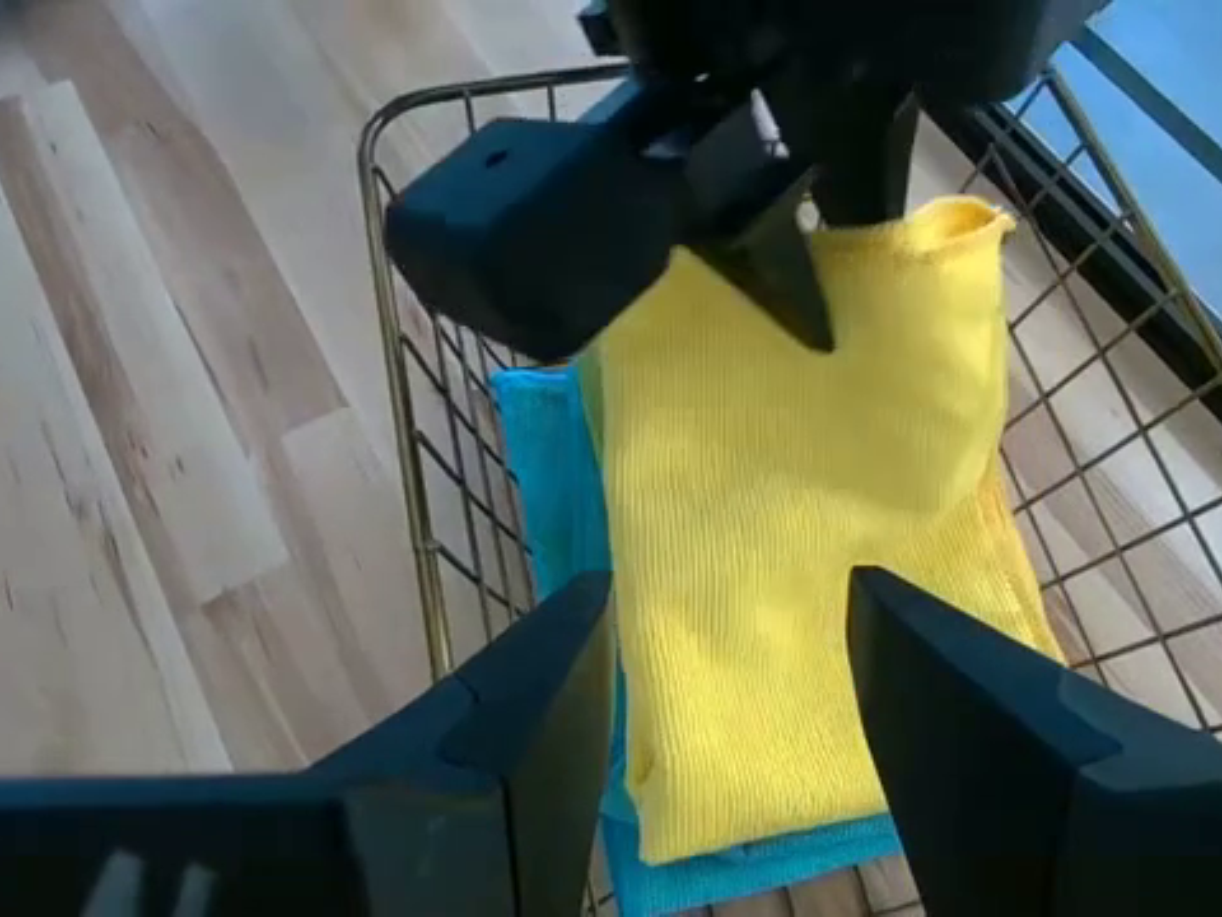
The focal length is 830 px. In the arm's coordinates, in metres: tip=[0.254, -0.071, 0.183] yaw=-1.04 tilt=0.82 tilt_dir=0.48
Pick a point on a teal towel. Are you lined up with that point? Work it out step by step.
Teal towel: at (548, 436)
Where the gripper would land if it went straight down: (684, 726)
Gap right in the picture ≈ -0.045 m
Gap up in the picture ≈ 0.115 m
Picture right, in the arm's axes = (cos(yaw), sin(yaw)) = (cos(-1.04), sin(-1.04)) = (0.506, -0.862)
Picture up, in the arm's axes = (-sin(yaw), cos(yaw)) = (0.862, 0.506)
Move = gap right × picture right + gap up × picture up = -0.045 × (0.506, -0.862) + 0.115 × (0.862, 0.506) = (0.076, 0.097) m
Goal = tip + move = (0.254, -0.071) + (0.076, 0.097) = (0.330, 0.026) m
Distance to move = √(0.076² + 0.097²) = 0.123 m
Lined up (within 0.02 m)? 0.123 ≥ 0.02, so no
